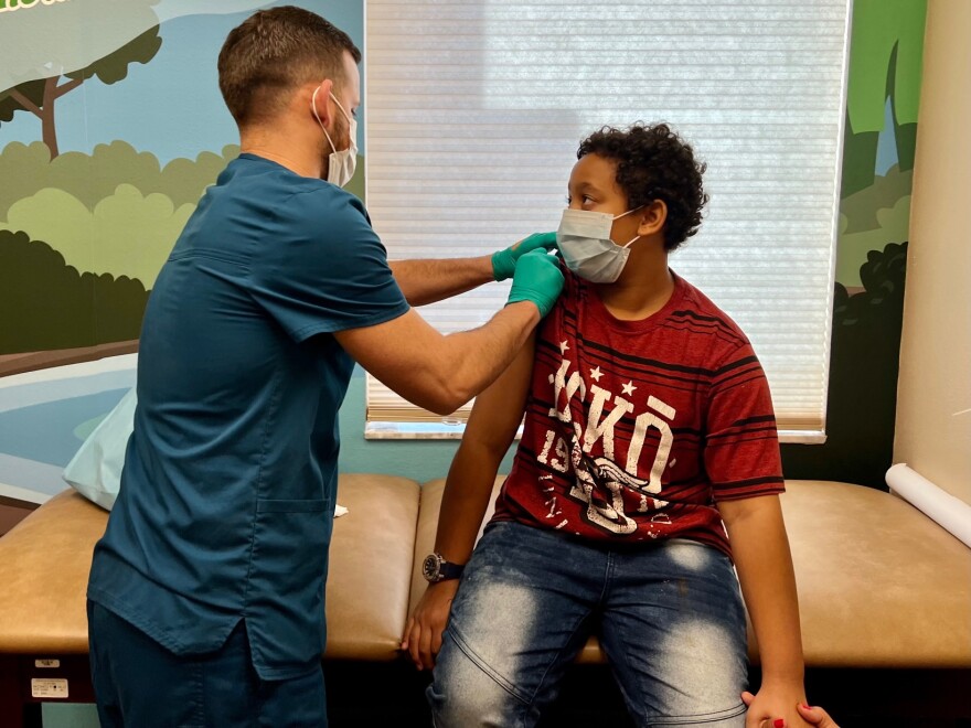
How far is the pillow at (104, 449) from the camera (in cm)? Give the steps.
Endpoints: (131, 387), (103, 509)
Physical size ≈ 30.3 cm
Size in pixels = √((131 - 103)² + (509 - 387)²) = 125 px
Focal length ≈ 920 px
Distance = focal length · physical size / size in pixels = 920 · 30.3 / 125 = 223.0 cm
